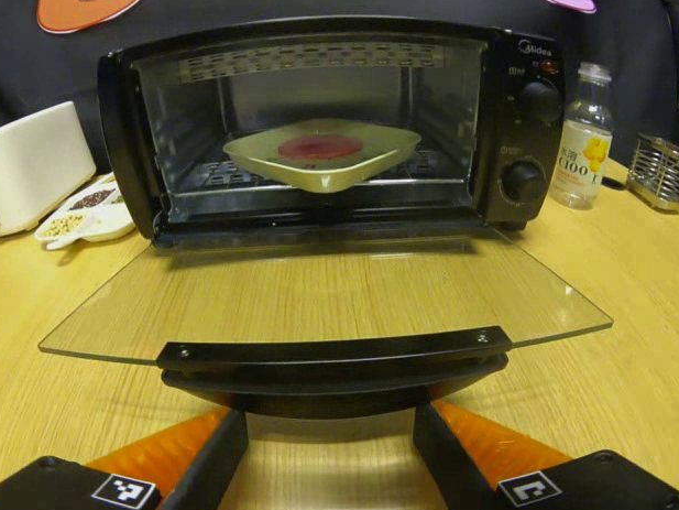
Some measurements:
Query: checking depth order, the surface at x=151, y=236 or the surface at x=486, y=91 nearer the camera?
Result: surface at x=486, y=91
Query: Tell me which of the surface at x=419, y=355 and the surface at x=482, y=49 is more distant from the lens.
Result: surface at x=482, y=49
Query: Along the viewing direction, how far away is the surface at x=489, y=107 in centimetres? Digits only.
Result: 20.3
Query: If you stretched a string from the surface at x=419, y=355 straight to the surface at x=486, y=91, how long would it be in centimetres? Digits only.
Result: 19.8
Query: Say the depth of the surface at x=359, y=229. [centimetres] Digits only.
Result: 25.2
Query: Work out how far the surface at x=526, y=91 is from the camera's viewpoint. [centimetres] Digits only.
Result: 18.6
